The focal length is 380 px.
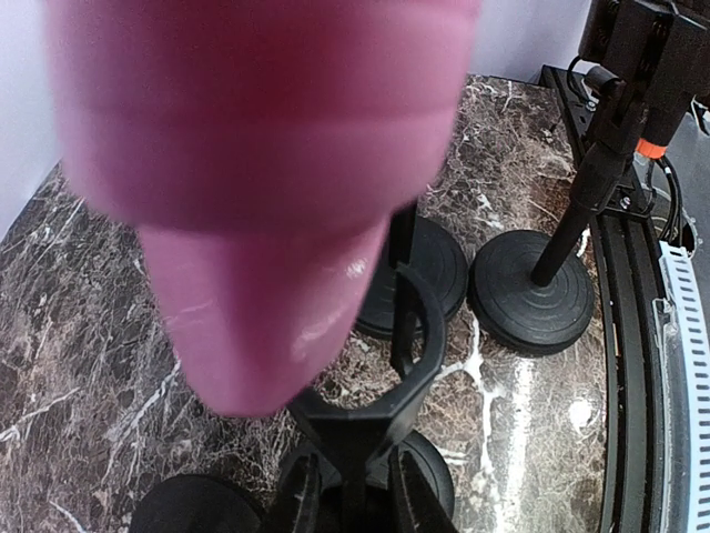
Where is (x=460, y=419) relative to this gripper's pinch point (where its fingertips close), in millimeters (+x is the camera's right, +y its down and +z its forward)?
(76, 49, 145)

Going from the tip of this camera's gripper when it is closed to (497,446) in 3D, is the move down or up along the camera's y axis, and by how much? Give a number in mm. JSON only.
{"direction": "down", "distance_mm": 66}

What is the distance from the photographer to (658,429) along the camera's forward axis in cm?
20.8

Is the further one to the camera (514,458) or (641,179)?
(641,179)

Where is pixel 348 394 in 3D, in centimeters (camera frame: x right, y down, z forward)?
(0.2, 8.8, 25.5)

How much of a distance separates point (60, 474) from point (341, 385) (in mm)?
253

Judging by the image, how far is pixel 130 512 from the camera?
0.210 metres

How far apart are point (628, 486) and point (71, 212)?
24.40 inches

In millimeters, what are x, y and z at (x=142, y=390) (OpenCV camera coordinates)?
(-162, 97, 263)

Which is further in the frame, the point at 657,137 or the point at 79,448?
the point at 79,448

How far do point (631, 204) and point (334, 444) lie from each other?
40.4 centimetres

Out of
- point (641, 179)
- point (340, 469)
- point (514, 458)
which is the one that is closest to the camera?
point (340, 469)

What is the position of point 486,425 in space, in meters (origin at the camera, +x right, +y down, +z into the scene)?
(0.096, 0.107, 0.233)

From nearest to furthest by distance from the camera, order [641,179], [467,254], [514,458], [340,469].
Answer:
1. [340,469]
2. [514,458]
3. [467,254]
4. [641,179]

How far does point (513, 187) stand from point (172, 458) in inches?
15.04

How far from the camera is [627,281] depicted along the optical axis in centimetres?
28.0

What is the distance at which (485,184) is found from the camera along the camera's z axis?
0.352 m

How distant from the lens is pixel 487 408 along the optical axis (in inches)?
9.44

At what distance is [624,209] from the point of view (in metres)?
0.316

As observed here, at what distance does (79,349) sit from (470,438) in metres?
0.335

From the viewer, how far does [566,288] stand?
10.48 inches

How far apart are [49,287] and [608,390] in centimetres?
53.5

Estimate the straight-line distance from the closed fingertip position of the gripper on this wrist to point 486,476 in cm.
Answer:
17.2

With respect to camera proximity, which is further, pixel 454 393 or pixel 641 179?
pixel 641 179

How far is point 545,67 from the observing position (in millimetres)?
488

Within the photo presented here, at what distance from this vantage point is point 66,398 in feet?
0.850

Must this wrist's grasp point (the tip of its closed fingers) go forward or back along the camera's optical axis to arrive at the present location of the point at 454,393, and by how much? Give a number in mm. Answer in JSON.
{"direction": "forward", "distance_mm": 155}
